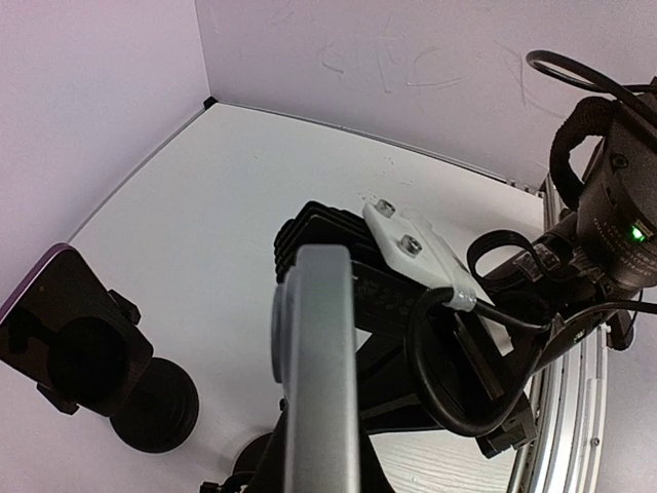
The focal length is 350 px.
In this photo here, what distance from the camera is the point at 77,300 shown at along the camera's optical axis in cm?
15.8

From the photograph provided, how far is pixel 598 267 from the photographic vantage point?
10.3 cm

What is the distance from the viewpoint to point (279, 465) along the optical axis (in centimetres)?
6.1

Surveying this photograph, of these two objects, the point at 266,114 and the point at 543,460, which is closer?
the point at 543,460

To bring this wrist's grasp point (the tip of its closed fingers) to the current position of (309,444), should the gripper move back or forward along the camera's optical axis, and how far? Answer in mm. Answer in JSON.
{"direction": "back", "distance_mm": 40}

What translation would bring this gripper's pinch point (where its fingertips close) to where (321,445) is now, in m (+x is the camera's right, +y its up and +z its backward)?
(0.001, 0.018, 0.040)

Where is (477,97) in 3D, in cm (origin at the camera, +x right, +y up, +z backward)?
(27.3, 24.6, -52.2)

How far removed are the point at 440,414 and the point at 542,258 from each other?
0.325ft

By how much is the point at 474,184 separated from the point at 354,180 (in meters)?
0.210

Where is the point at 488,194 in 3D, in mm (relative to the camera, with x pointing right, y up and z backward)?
(286, 78, -538)

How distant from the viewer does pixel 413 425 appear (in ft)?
0.538

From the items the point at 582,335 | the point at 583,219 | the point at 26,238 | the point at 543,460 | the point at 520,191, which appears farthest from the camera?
the point at 520,191

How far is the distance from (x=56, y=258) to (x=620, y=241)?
0.758 feet

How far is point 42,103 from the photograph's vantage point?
37.7cm

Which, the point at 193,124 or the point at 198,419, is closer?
the point at 198,419

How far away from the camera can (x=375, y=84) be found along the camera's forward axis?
23.19 inches

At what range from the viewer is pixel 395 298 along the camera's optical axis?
105 mm

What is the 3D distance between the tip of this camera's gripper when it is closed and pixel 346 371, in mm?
42

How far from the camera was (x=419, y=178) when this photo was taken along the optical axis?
0.559 m

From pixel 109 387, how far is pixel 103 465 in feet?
0.643

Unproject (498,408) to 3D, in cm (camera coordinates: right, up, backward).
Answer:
(6.4, -6.0, -10.3)

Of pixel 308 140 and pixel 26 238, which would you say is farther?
pixel 308 140

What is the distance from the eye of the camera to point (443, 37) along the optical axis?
0.472 meters

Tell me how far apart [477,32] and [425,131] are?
0.219m

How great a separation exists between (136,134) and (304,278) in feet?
2.163

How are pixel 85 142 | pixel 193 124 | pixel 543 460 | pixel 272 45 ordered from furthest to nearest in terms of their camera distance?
1. pixel 193 124
2. pixel 272 45
3. pixel 85 142
4. pixel 543 460

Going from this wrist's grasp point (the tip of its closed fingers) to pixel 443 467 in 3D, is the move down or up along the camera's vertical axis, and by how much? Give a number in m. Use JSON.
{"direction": "down", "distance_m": 0.184}
